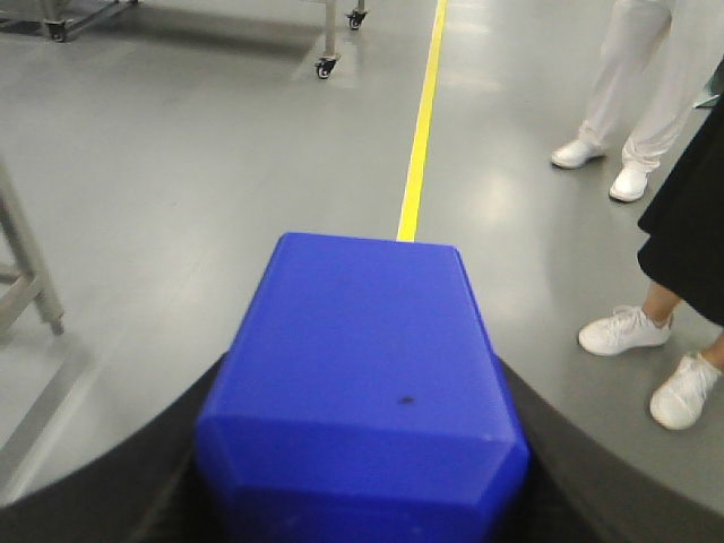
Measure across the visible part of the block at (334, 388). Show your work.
Actual size: about 4.5 cm
Edges: (214, 388), (505, 388)
Size in the image = 505 - 214 = 291 px
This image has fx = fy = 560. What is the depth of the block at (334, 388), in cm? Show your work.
Distance from the camera = focal length * actual size / size in the image = 560 * 4.5 / 291 = 8.7 cm
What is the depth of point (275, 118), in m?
2.339
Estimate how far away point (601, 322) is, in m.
1.473
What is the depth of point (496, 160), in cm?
218.3
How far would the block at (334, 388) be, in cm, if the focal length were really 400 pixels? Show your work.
Distance from the camera = focal length * actual size / size in the image = 400 * 4.5 / 291 = 6.2 cm
